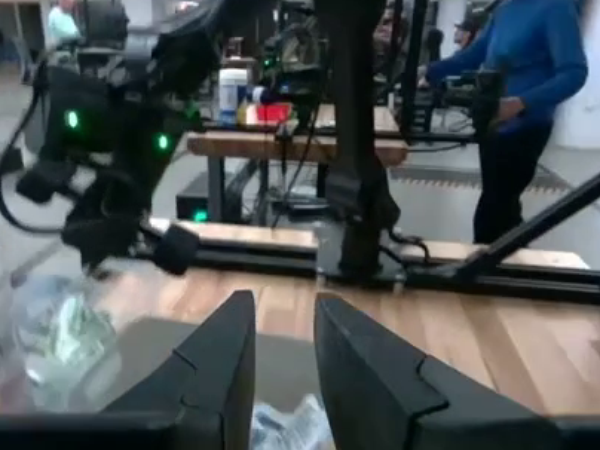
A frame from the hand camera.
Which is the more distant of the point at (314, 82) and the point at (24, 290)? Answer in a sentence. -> Between the point at (314, 82) and the point at (24, 290), the greater distance from the camera belongs to the point at (314, 82).
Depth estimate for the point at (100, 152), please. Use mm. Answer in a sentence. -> The photo places the point at (100, 152) at a depth of 394 mm.
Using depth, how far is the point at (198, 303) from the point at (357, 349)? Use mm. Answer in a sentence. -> The direct distance between the point at (198, 303) and the point at (357, 349) works out to 573 mm.
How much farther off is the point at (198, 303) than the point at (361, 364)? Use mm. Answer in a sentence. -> Compared with the point at (361, 364), the point at (198, 303) is farther from the lens by 550 mm.
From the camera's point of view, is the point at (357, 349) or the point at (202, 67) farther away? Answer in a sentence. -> Of the two, the point at (202, 67) and the point at (357, 349), the farther is the point at (202, 67).
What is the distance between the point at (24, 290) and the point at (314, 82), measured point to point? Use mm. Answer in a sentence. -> distance from the point at (24, 290) to the point at (314, 82) is roughly 1485 mm
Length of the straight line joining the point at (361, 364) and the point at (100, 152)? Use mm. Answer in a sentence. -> The real-world distance between the point at (361, 364) and the point at (100, 152) is approximately 374 mm.
